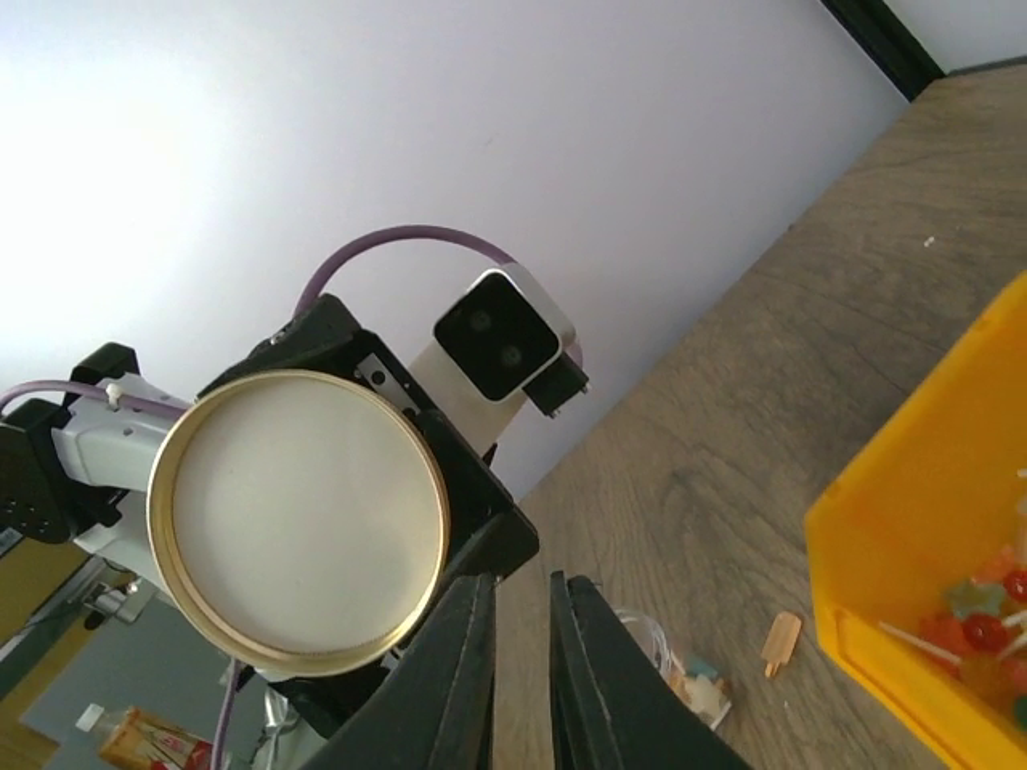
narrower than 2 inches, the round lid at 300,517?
No
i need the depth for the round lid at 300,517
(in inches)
I'd say 6.9 inches.
